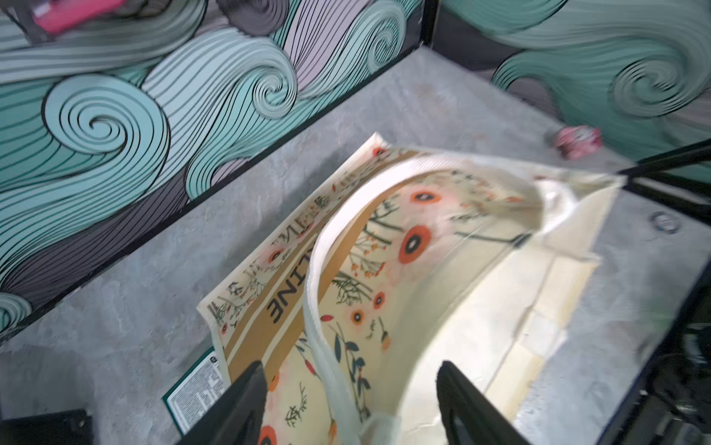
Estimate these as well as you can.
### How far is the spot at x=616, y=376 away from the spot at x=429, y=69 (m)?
0.695 metres.

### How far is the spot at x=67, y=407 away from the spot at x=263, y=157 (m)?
0.524 metres.

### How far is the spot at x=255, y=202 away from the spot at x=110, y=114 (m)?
0.252 metres.

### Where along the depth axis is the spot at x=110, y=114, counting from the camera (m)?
0.389 metres.

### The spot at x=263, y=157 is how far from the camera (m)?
0.587 metres.

